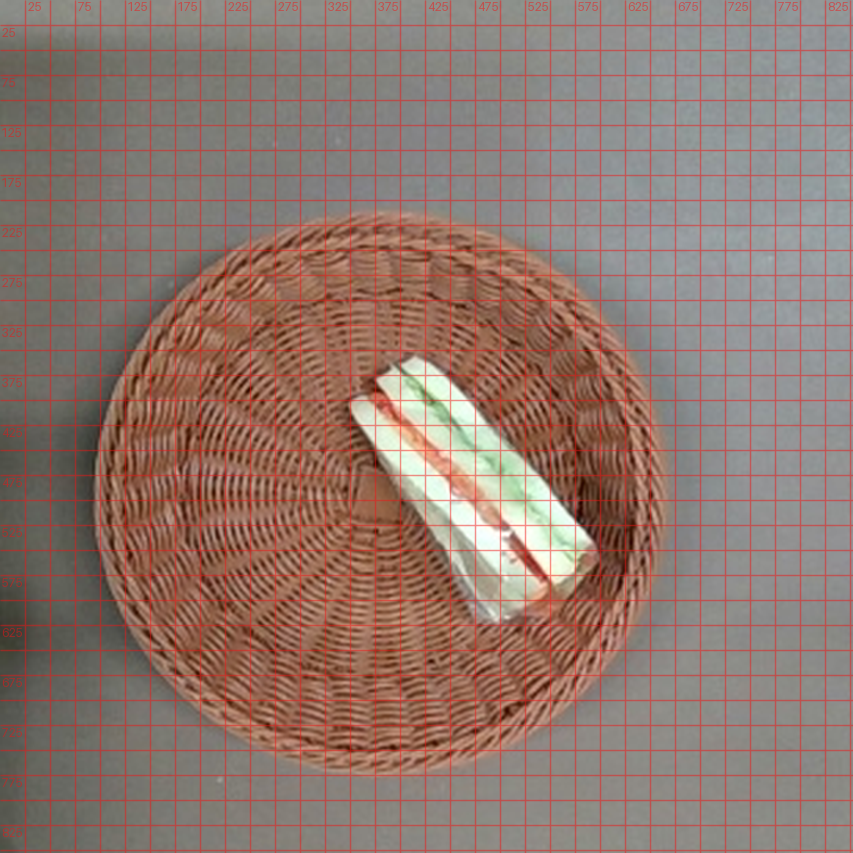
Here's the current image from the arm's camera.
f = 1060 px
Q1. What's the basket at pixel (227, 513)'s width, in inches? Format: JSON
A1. {"answer_in": 11.4}

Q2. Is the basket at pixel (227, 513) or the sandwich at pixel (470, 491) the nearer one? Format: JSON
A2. {"answer": "sandwich"}

